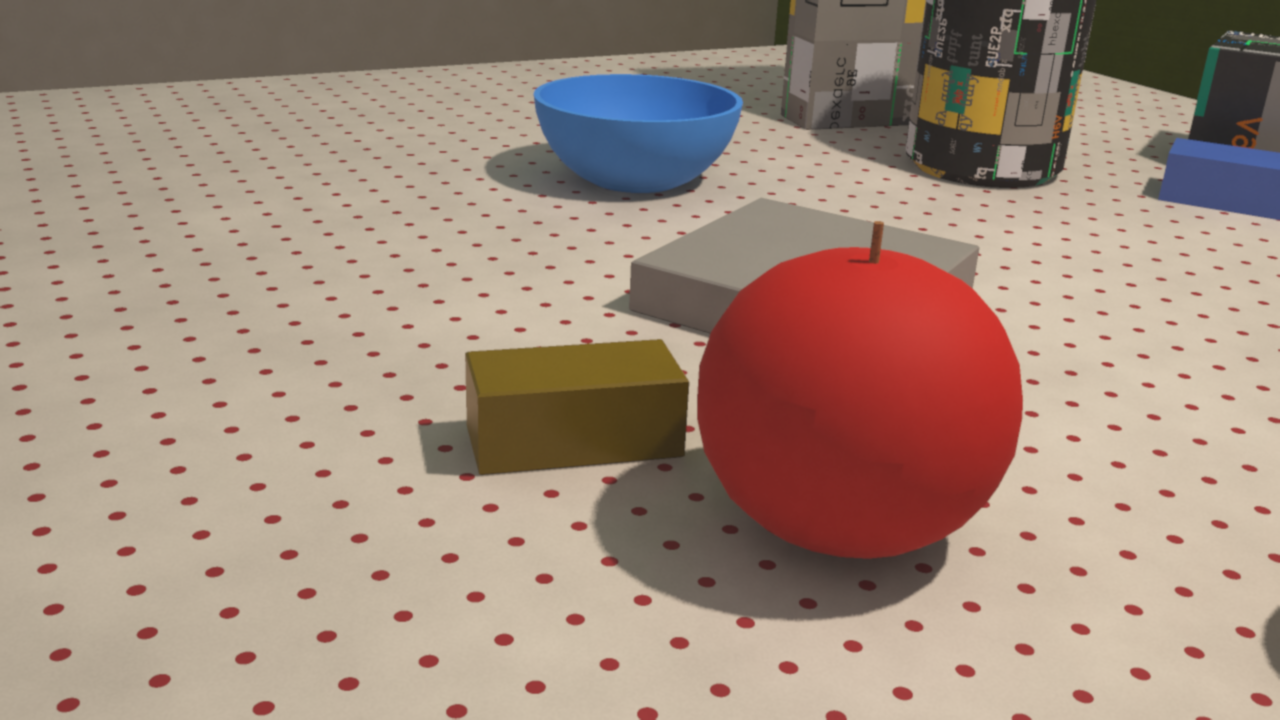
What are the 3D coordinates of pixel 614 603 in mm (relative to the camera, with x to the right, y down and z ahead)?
(-6, 59, 296)

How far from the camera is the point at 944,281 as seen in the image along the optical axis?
0.297 meters

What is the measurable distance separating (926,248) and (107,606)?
0.325 meters

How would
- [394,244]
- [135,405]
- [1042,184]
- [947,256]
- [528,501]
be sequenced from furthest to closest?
[1042,184] → [394,244] → [947,256] → [135,405] → [528,501]

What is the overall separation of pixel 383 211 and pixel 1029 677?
37.8 centimetres

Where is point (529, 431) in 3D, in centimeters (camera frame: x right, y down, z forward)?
(-3.1, 2.0, 34.6)

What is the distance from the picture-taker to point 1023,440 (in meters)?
0.381

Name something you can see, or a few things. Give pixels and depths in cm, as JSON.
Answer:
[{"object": "bowl", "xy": [636, 142], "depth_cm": 56.3}]

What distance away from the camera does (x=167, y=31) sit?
2.750 meters

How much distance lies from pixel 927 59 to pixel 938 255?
200 mm

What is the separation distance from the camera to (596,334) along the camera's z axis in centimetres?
44.3

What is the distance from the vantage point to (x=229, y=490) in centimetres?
33.6

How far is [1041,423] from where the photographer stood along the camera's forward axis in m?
0.393

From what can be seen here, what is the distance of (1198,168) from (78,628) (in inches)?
21.76

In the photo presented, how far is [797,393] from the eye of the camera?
11.03 inches

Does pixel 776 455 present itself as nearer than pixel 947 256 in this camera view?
Yes

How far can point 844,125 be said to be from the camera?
2.422ft

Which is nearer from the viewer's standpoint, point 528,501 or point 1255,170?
point 528,501
